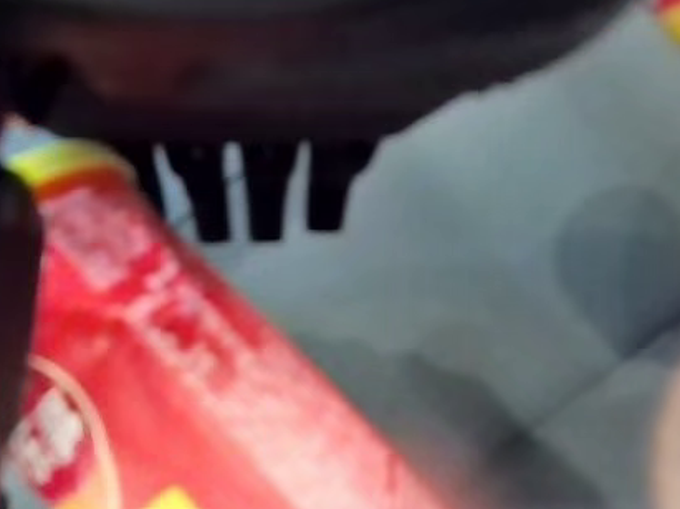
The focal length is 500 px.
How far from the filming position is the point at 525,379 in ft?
0.948

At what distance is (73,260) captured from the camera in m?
0.085

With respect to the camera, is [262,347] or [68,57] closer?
[68,57]

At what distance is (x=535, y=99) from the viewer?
29.3 cm

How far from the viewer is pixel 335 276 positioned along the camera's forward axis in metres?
0.284

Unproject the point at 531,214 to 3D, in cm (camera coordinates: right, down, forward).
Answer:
(10.3, -2.3, 29.3)

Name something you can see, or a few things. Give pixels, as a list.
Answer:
- red can (232, 450)

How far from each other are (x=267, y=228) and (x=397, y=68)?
0.061 meters

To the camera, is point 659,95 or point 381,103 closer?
point 381,103

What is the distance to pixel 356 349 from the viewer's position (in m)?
0.284

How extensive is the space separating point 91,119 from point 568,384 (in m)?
0.285

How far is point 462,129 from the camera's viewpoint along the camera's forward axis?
0.290 m

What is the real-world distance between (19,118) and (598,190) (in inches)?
11.65

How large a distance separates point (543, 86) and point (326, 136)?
0.846ft

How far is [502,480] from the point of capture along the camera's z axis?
0.793 feet

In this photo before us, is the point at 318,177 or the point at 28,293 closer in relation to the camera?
the point at 28,293

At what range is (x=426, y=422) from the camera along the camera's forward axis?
286 millimetres

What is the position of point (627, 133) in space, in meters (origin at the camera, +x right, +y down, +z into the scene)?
(0.155, -0.067, 0.297)
